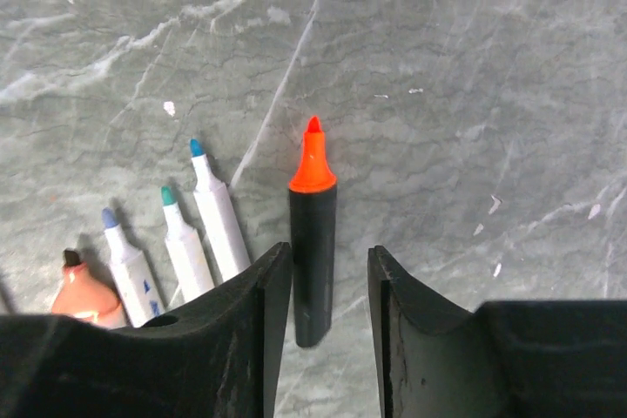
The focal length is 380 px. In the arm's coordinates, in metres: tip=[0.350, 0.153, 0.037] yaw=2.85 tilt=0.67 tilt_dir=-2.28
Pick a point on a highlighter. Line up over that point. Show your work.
Highlighter: at (313, 185)
Spot straight below the gripper: (322, 244)
Offset right in the picture ≈ -0.004 m
Offset up in the picture ≈ 0.026 m
Picture right, in the arm's axes = (cos(yaw), sin(yaw)) = (cos(2.85), sin(2.85)) = (-0.958, 0.287)
Picture up, in the arm's axes = (-sin(yaw), cos(yaw)) = (-0.287, -0.958)
Move = offset right × picture right + offset up × picture up = -0.004 × (-0.958, 0.287) + 0.026 × (-0.287, -0.958) = (-0.004, -0.026) m
New position = tip + move = (0.350, 0.153) + (-0.004, -0.026) = (0.346, 0.127) m
Distance to move = √((-0.004)² + (-0.026)²) = 0.026 m
Already lined up (within 0.02 m)? 0.026 ≥ 0.02, so no
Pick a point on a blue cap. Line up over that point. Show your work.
Blue cap: at (111, 222)
Spot straight below the gripper: (322, 244)
Offset right in the picture ≈ -0.079 m
Offset up in the picture ≈ 0.015 m
Picture right, in the arm's axes = (cos(yaw), sin(yaw)) = (cos(2.85), sin(2.85)) = (-0.958, 0.287)
Picture up, in the arm's axes = (-sin(yaw), cos(yaw)) = (-0.287, -0.958)
Move = offset right × picture right + offset up × picture up = -0.079 × (-0.958, 0.287) + 0.015 × (-0.287, -0.958) = (0.071, -0.037) m
New position = tip + move = (0.350, 0.153) + (0.071, -0.037) = (0.421, 0.116) m
Distance to move = √(0.071² + (-0.037)²) = 0.080 m
Already lined up (within 0.02 m)? 0.080 ≥ 0.02, so no
